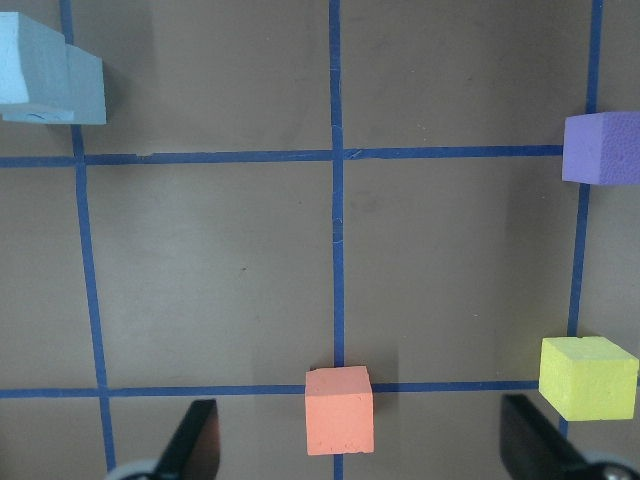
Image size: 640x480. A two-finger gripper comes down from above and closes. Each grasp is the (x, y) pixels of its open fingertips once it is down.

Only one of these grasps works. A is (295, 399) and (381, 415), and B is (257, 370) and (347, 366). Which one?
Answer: A

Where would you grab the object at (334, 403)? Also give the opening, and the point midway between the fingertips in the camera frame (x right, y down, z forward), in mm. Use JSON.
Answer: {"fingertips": [[296, 409], [380, 405]], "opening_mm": 82, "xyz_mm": [16, 162, 451]}

